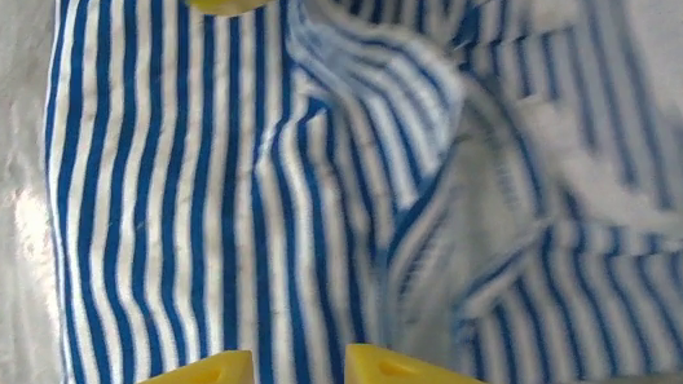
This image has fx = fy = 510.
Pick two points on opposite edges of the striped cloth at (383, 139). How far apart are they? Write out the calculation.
Actual size ≈ 22.3 cm
Edges: (47, 164), (680, 118)
Apparent size = √((680 − 47)² + (164 − 118)²) = 635 px
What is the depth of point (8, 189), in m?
0.195
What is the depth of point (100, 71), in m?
0.181
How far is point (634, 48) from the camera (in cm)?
18.2
